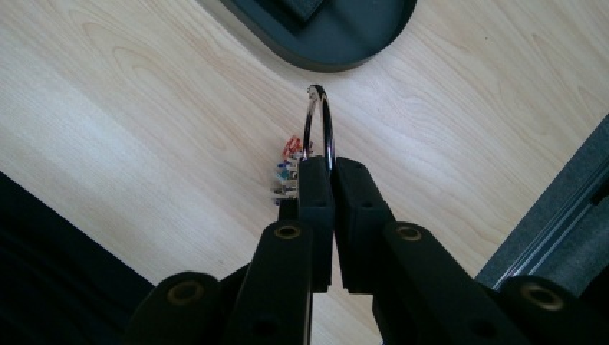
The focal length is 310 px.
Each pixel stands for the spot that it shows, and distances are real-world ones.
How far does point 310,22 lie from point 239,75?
0.082 meters

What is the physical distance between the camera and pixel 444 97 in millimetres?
308

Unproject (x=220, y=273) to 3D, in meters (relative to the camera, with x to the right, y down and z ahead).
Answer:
(-0.077, 0.094, 0.289)

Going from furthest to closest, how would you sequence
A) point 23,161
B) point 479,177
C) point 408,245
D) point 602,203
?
point 602,203, point 479,177, point 23,161, point 408,245

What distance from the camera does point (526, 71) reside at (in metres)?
0.319

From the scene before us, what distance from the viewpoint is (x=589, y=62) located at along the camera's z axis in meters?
0.328

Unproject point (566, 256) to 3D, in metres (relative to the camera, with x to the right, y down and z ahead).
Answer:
(0.987, 0.317, 1.165)

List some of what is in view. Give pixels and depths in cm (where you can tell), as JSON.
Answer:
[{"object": "metal rail", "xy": [553, 230], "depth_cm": 115.3}, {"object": "black oval tray", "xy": [345, 43], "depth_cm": 28.8}, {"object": "metal key ring", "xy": [321, 122]}]

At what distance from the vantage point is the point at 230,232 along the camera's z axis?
0.288 metres

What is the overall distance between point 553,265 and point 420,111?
1.257 m

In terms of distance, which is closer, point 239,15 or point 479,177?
point 239,15

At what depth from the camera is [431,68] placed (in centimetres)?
30.5

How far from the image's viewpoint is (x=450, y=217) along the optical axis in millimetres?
316

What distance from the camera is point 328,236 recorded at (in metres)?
0.081

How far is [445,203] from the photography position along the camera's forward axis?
0.315m

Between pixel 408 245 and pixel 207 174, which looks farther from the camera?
pixel 207 174

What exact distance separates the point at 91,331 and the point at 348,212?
0.319 meters

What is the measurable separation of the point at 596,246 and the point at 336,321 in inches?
54.75
